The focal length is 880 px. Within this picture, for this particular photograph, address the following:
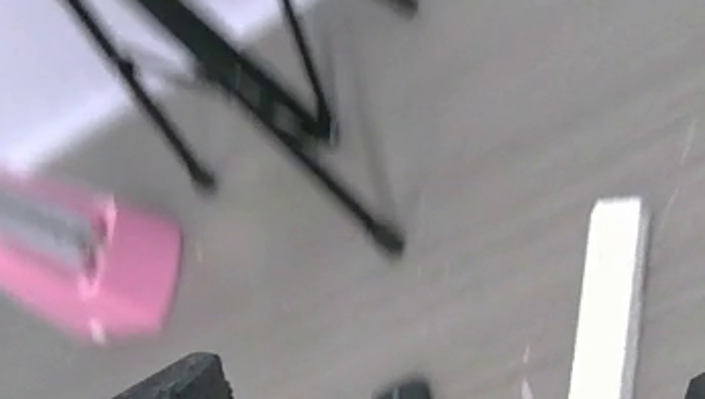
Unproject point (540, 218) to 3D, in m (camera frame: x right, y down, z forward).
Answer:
(0.121, 0.012, 0.552)

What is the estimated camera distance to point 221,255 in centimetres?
70.8

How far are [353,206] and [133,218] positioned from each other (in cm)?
21.4

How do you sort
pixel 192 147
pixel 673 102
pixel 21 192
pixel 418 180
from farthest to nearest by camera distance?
pixel 192 147, pixel 21 192, pixel 418 180, pixel 673 102

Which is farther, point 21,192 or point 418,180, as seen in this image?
point 21,192

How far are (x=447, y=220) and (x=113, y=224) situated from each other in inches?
10.84

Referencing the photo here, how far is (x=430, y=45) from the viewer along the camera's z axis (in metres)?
0.681

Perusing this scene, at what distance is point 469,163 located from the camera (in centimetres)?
60.5

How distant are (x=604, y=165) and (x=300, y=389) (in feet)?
0.825

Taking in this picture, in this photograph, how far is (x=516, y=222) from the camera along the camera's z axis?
22.08 inches

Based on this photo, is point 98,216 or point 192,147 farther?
point 192,147

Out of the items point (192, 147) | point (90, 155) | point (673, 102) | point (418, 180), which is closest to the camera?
point (673, 102)

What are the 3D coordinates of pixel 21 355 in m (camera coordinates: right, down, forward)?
(-0.283, 0.137, 0.794)

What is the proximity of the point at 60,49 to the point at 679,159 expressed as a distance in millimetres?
608

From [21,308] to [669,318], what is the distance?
58.8cm

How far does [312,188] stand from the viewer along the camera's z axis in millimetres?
682

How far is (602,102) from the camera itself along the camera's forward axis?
1.857 ft

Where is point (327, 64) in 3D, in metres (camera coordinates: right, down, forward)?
(-0.017, -0.108, 0.739)

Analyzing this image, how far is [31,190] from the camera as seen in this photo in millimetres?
678

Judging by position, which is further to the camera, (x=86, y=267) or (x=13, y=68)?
(x=13, y=68)

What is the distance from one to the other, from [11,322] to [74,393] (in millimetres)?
133

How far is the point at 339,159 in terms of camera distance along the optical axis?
0.680 meters

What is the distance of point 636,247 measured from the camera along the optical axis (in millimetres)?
480
